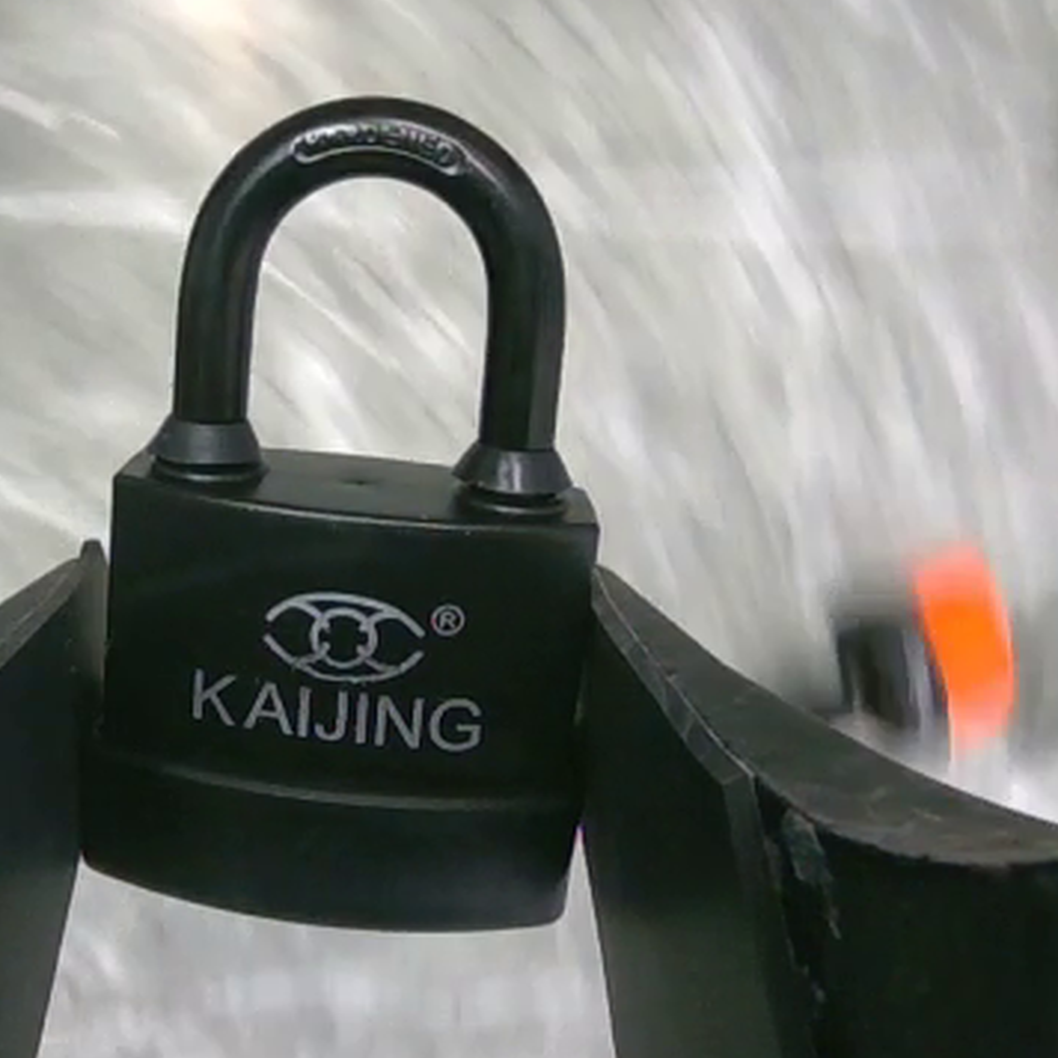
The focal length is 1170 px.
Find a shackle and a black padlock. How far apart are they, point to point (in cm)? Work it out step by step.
Shackle: at (370, 138), depth ≈ 12.2 cm
Black padlock: at (337, 735), depth ≈ 12.1 cm
Gap in the image plane ≈ 6.2 cm
Depth gap = 12.2 - 12.1 = 0.1 cm
Straight-line distance = sqrt(gap in the image plane^2 + depth gap^2) = sqrt(6.2^2 + 0.1^2) = 6.2 cm
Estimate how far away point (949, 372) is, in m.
0.34
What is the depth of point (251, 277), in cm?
12.9
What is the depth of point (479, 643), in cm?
12.1
